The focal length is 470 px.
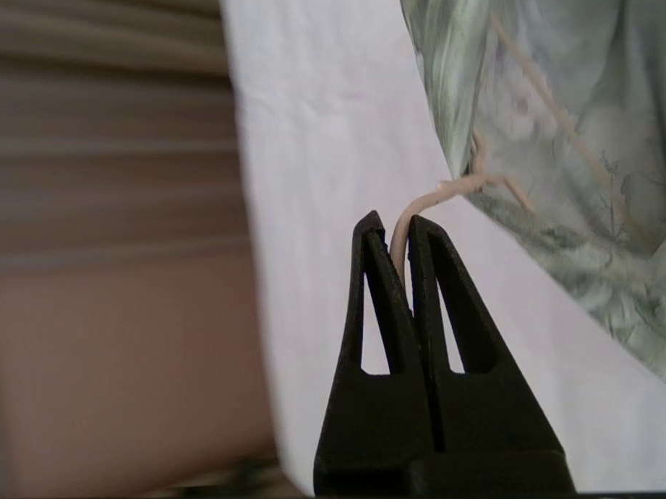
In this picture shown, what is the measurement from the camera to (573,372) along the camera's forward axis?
35.1 cm

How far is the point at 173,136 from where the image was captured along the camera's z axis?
1.414 m

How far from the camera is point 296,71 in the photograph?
68.0 centimetres

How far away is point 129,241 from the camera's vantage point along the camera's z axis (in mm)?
1304

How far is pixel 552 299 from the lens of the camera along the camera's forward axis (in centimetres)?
36.2

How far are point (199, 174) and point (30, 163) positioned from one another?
0.422 metres

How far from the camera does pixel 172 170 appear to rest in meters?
1.398

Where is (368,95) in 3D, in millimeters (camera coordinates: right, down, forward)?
(41, -179, 541)

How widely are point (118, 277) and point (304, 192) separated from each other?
795mm

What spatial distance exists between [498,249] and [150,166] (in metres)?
1.188

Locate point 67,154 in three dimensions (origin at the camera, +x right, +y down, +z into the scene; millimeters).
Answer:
(-675, -242, 1237)

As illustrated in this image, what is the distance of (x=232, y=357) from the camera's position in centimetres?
142.3

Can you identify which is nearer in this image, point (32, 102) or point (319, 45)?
point (319, 45)

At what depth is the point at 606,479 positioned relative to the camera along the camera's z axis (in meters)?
0.336

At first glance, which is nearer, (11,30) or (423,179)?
(423,179)

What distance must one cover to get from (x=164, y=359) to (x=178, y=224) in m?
0.380

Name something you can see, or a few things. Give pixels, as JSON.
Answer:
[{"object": "hanger", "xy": [423, 203]}]

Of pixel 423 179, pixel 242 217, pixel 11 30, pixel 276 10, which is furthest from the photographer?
pixel 242 217
